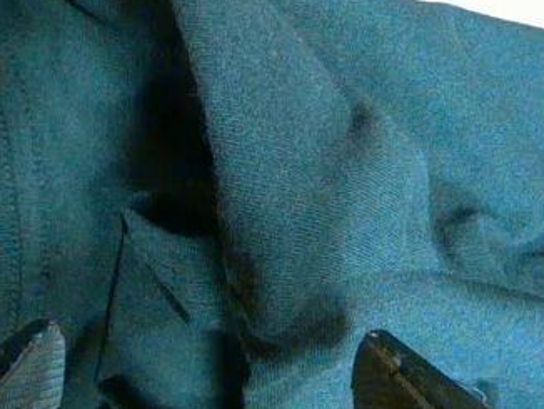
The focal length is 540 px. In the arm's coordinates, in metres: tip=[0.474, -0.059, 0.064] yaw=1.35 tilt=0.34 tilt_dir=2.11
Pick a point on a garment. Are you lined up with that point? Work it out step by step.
Garment: at (266, 166)
Going straight down, the gripper lands at: (161, 242)
Offset right in the picture ≈ 0.022 m
Offset up in the picture ≈ 0.024 m
Picture right, in the arm's axes = (cos(yaw), sin(yaw)) = (cos(1.35), sin(1.35)) = (0.219, 0.976)
Picture up, in the arm's axes = (-sin(yaw), cos(yaw)) = (-0.976, 0.219)
Move = offset right × picture right + offset up × picture up = 0.022 × (0.219, 0.976) + 0.024 × (-0.976, 0.219) = (-0.019, 0.027) m
New position = tip + move = (0.474, -0.059) + (-0.019, 0.027) = (0.455, -0.032) m
Length of the move = √((-0.019)² + 0.027²) = 0.033 m
Lined up (within 0.02 m)? 0.033 ≥ 0.02, so no
